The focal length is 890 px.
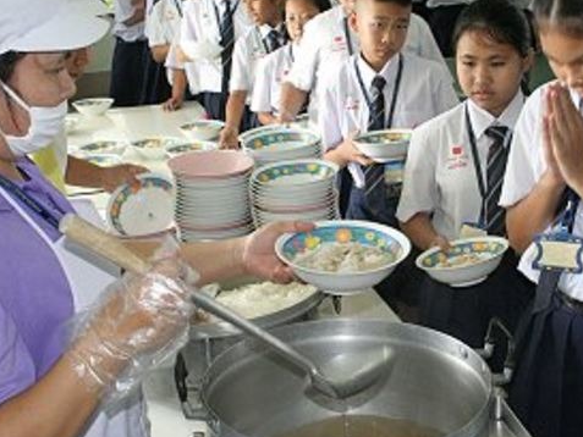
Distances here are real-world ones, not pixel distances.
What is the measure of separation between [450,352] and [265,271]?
41 centimetres

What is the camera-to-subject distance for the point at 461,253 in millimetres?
1704

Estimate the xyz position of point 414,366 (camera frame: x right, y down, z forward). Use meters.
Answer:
(0.18, 0.22, 1.32)

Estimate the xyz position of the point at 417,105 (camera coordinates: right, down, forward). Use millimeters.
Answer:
(354, -319, 2474)

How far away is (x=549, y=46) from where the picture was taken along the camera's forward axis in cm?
139

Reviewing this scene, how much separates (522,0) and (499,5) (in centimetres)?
576

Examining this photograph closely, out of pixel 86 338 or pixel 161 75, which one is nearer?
pixel 86 338

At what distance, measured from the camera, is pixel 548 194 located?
4.77 ft

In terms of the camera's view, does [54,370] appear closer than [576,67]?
Yes

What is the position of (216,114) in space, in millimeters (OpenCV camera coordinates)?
(-316, -445, 3797)

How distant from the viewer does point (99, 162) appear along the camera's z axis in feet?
9.19

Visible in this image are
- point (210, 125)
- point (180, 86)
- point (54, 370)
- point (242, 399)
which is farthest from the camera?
point (180, 86)

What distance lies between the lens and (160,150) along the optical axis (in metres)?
3.03

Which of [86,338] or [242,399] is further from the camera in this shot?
[242,399]

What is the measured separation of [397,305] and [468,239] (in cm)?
74

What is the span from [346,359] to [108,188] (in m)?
0.98

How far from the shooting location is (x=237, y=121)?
321 cm

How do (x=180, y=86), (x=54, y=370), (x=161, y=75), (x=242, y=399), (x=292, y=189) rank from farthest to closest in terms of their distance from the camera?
(x=161, y=75) → (x=180, y=86) → (x=292, y=189) → (x=242, y=399) → (x=54, y=370)

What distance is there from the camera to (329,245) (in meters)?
1.66

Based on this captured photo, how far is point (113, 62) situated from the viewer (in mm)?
5646

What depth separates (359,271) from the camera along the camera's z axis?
1.51 meters

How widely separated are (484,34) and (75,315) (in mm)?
1233

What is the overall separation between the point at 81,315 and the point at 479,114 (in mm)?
1227
